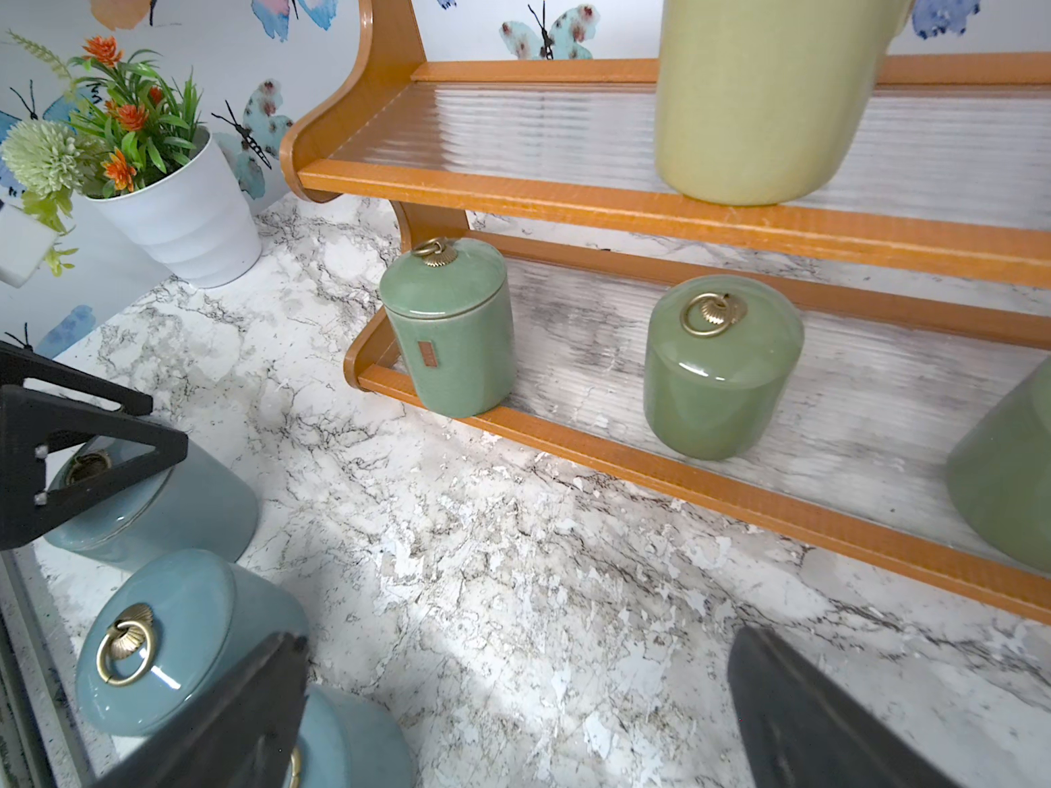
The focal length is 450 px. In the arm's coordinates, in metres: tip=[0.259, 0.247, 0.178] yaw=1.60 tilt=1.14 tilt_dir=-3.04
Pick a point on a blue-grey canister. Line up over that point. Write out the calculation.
Blue-grey canister: pixel (191, 613)
Spot straight below the gripper: (563, 735)
Offset right in the image ≈ -0.162 m
Offset up in the image ≈ 0.038 m
Image right, in the arm's axes = (cos(yaw), sin(yaw)) = (cos(1.60), sin(1.60)) = (-0.029, 1.000)
Image up, in the arm's axes = (-sin(yaw), cos(yaw)) = (-1.000, -0.029)
Move = offset right × image right + offset up × image up = -0.162 × (-0.029, 1.000) + 0.038 × (-1.000, -0.029) = (-0.033, -0.163) m
New position = tip + move = (0.259, 0.247) + (-0.033, -0.163) = (0.226, 0.084) m
Distance to move = √((-0.033)² + (-0.163)²) = 0.166 m
Lined up already (within 0.02 m)? 0.166 ≥ 0.02, so no
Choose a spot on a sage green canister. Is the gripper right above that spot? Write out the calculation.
Sage green canister: pixel (1040, 487)
Spot straight below the gripper: (563, 735)
Offset right in the image ≈ 0.211 m
Offset up in the image ≈ 0.075 m
Image right, in the arm's axes = (cos(yaw), sin(yaw)) = (cos(1.60), sin(1.60)) = (-0.029, 1.000)
Image up, in the arm's axes = (-sin(yaw), cos(yaw)) = (-1.000, -0.029)
Move = offset right × image right + offset up × image up = 0.211 × (-0.029, 1.000) + 0.075 × (-1.000, -0.029) = (-0.081, 0.209) m
New position = tip + move = (0.259, 0.247) + (-0.081, 0.209) = (0.178, 0.456) m
Distance to move = √((-0.081)² + 0.209²) = 0.224 m
Lined up (within 0.02 m)? 0.224 ≥ 0.02, so no
